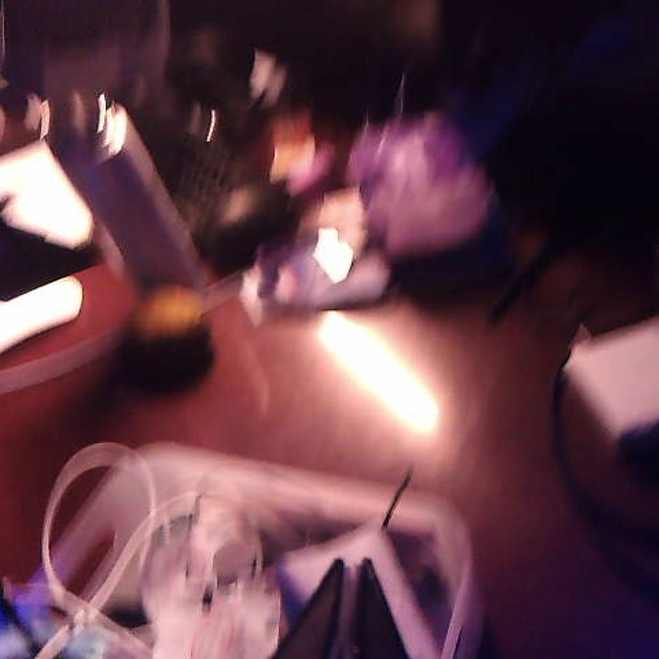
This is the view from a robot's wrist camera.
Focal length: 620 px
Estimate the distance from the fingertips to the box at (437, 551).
Roughly 25.1 cm
